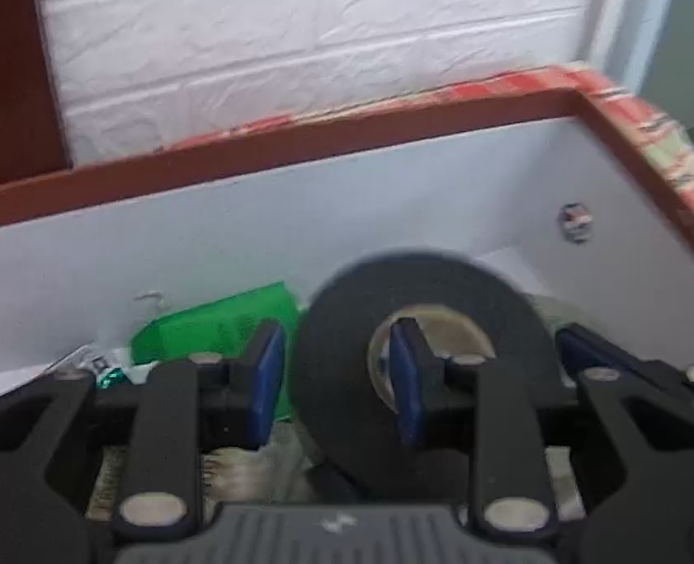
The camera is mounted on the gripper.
How far does the spot at (x=577, y=395) lie from the point of view of this shot? [cm] A rough figure will do. 9 centimetres or so.
How much extra distance from the camera does the spot at (x=417, y=244) have compared with the spot at (x=384, y=159)? [cm] A rough figure will do. Approximately 5 centimetres.
Report the depth value at the green packet at (x=218, y=324). [cm] A rough figure will do. It's 26 centimetres away.
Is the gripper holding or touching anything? It is right by the roll of black tape, but it isn't clear whether it is touching it.
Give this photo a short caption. Gripper over a roll of black tape
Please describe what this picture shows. A dark robotic gripper reaches into an open drawer or box with a white interior that holds a roll of black tape, a green item and other clutter.
What's the camera's distance to the spot at (x=653, y=226)? [cm] A rough figure will do. About 23 centimetres.
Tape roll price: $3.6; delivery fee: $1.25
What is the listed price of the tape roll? $3.6
